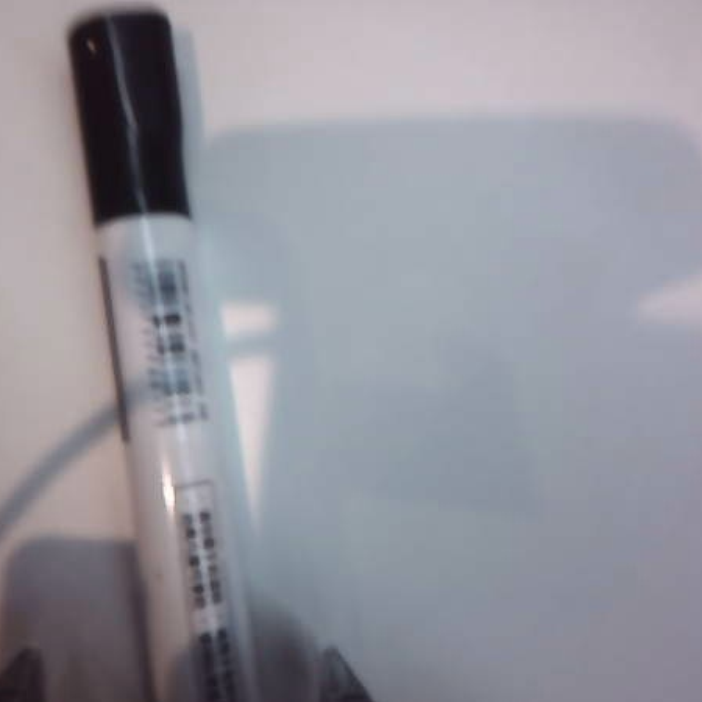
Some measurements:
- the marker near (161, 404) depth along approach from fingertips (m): 0.019
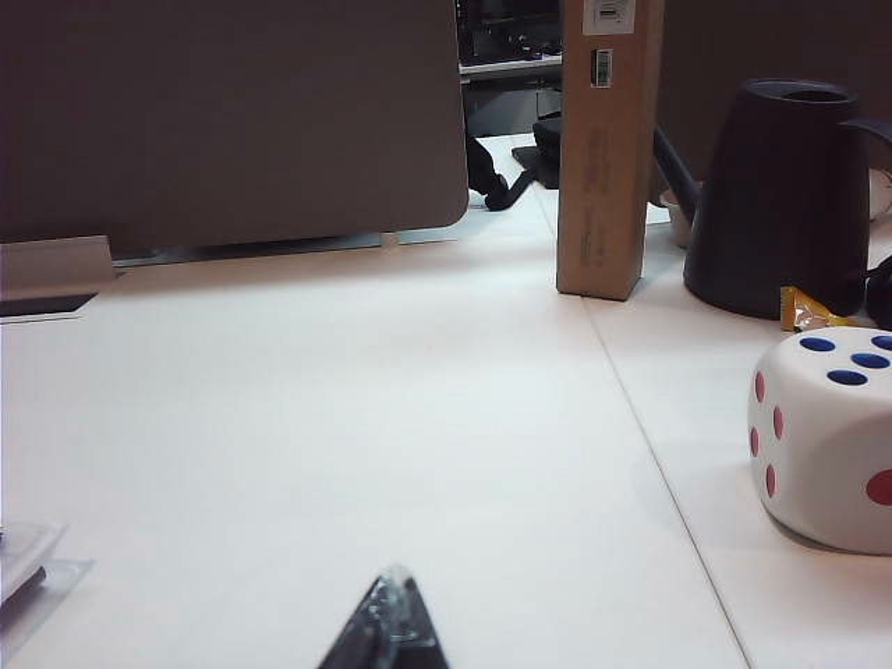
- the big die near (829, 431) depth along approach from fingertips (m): 0.153
